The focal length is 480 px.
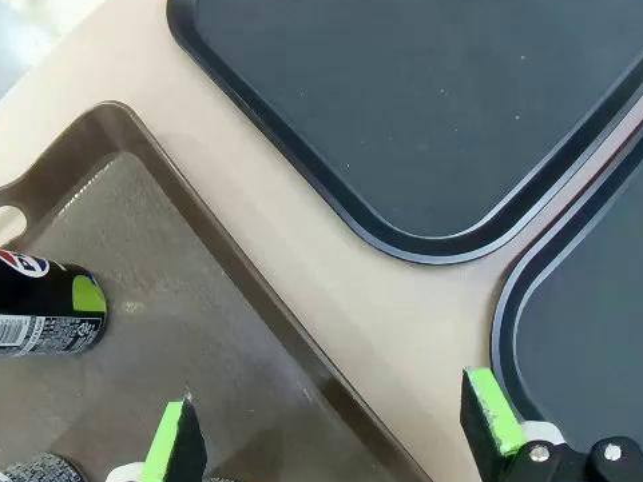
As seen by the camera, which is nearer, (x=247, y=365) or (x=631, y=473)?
(x=631, y=473)

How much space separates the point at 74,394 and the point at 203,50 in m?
0.223

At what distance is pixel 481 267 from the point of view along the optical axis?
0.237m

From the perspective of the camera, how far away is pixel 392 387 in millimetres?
234

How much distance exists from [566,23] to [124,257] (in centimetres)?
29.9

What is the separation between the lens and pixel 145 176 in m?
0.266

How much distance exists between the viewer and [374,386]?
235mm

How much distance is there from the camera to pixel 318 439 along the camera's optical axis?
0.764 ft

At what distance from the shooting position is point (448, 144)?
247 millimetres

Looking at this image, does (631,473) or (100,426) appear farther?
(100,426)

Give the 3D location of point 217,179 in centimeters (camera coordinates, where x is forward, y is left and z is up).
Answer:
(26.1, 5.7, 3.4)

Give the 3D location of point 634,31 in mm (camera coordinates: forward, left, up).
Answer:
(243, -201, 135)

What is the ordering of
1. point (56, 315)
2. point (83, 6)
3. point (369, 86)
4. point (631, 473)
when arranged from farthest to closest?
point (83, 6) → point (369, 86) → point (56, 315) → point (631, 473)

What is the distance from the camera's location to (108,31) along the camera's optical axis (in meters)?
0.289

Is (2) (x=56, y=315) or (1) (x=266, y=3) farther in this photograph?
(1) (x=266, y=3)

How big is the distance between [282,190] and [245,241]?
0.034m

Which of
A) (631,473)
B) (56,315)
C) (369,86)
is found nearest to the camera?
(631,473)

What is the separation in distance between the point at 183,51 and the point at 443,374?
241mm

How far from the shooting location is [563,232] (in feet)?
0.768

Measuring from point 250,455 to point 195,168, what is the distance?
16.1 cm

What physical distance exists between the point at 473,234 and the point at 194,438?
173 millimetres

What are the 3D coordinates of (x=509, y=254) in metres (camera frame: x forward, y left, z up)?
(0.237, -0.097, -0.006)

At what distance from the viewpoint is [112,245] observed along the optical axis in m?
0.263
